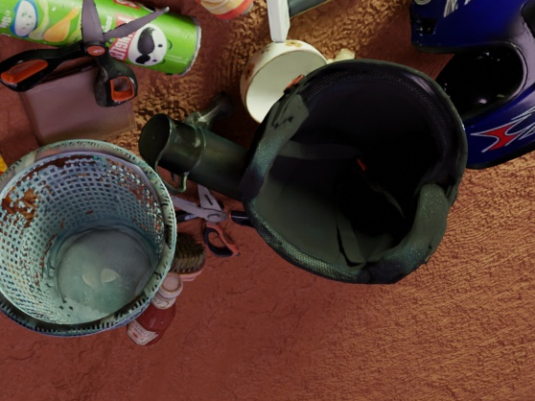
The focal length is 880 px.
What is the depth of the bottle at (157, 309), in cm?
122.9
